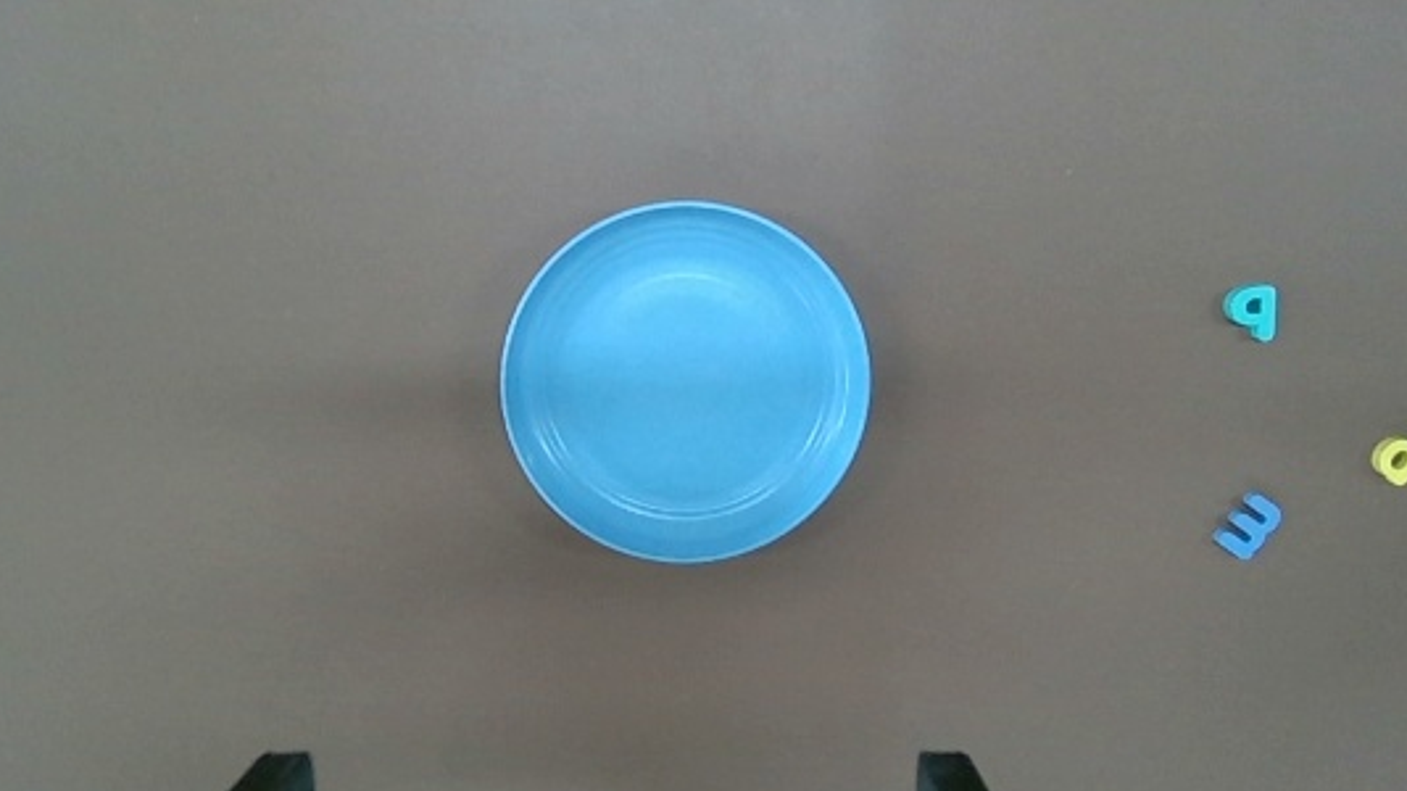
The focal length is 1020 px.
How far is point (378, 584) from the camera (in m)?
0.593
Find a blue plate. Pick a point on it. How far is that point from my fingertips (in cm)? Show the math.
Where the fingertips would meet: at (618, 774), depth ≈ 16.4 cm
Blue plate: at (686, 386), depth ≈ 56.5 cm
Forward = object depth - fingertip depth = 56.5 - 16.4 = 40.1 cm
Right of the fingertips ≈ 1.2 cm
Down from the fingertips ≈ -6.3 cm
Total distance = √(forward² + right² + down²) = √(40.1² + 1.2² + (-6.3)²) = 40.6 cm
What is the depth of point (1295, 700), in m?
0.624
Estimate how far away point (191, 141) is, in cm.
53.9
